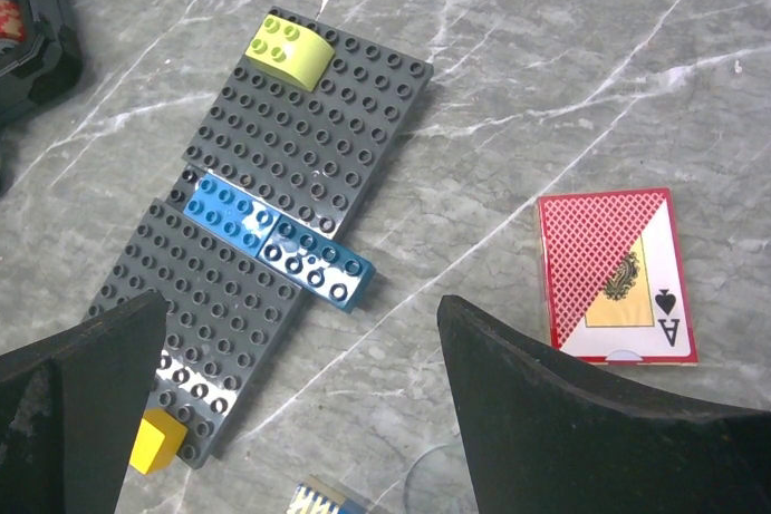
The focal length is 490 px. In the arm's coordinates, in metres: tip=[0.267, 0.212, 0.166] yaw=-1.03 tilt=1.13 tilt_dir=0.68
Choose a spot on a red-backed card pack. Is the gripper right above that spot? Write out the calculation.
Red-backed card pack: at (616, 291)
Where the gripper would land: (383, 334)
Gap right in the image ≈ 0.124 m
Gap up in the image ≈ 0.018 m
Image right, in the arm's axes = (cos(yaw), sin(yaw)) = (cos(-1.03), sin(-1.03)) = (0.515, -0.857)
Image up, in the arm's axes = (-sin(yaw), cos(yaw)) = (0.857, 0.515)
Move = gap right × image right + gap up × image up = 0.124 × (0.515, -0.857) + 0.018 × (0.857, 0.515) = (0.079, -0.097) m
Goal = tip + move = (0.267, 0.212) + (0.079, -0.097) = (0.346, 0.115) m
Distance to move = √(0.079² + (-0.097)²) = 0.125 m
Lined up (within 0.02 m)? 0.125 ≥ 0.02, so no
